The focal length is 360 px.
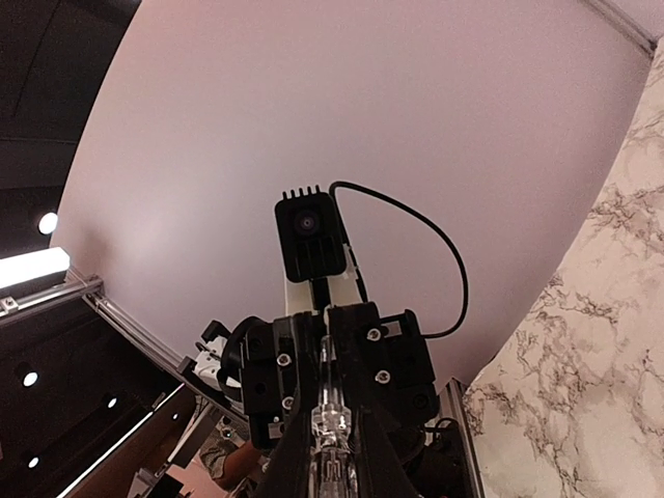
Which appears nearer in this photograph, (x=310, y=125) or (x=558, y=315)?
(x=558, y=315)

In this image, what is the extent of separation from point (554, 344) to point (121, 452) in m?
5.161

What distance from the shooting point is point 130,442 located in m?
3.864

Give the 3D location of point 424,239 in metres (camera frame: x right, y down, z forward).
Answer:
(0.160, -0.012, 0.554)

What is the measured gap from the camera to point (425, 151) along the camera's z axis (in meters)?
0.533

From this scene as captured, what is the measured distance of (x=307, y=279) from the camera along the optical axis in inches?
8.03

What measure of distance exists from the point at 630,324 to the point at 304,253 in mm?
315

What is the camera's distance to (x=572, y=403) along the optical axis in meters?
0.271

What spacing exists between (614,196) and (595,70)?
0.263m

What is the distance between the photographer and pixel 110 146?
0.650 metres

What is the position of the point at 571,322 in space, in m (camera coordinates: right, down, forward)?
(0.292, 0.089, 0.348)

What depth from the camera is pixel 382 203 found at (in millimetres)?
559

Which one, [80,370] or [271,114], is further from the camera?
[80,370]

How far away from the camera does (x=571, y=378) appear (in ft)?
0.967

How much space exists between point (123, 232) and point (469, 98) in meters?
0.704

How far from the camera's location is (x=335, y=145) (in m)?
0.560

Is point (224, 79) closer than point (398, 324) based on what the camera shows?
No
